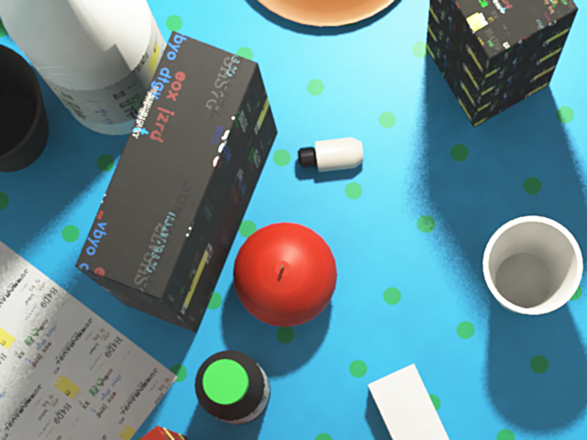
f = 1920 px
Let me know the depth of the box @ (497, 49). 1.2 metres
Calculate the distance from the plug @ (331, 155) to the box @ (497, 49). 0.2 metres
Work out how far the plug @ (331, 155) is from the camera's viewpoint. 1.4 metres
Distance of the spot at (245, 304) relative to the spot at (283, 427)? 0.1 metres
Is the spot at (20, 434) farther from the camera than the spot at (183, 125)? yes
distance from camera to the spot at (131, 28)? 1.2 metres
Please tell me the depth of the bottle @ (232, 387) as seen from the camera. 1.3 metres
